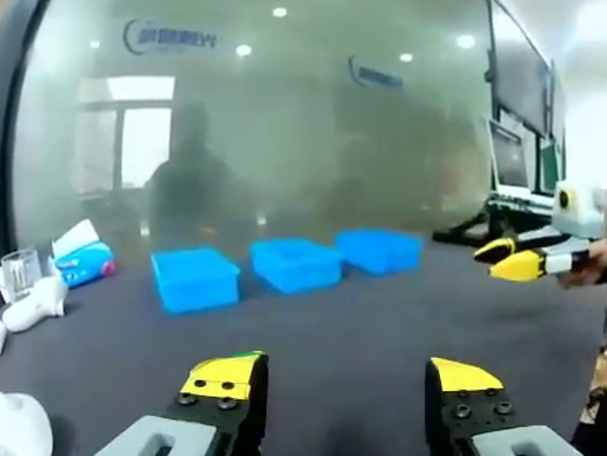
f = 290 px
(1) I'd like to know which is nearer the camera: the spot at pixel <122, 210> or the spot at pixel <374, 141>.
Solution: spot at pixel <122, 210>
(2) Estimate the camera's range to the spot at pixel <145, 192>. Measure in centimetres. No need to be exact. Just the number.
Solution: 58
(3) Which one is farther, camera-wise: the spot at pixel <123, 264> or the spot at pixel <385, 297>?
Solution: spot at pixel <123, 264>
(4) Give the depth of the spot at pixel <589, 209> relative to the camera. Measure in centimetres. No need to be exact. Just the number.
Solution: 21
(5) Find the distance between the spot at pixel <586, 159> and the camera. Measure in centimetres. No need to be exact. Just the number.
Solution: 159
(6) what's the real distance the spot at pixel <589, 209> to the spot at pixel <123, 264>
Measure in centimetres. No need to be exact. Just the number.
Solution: 83
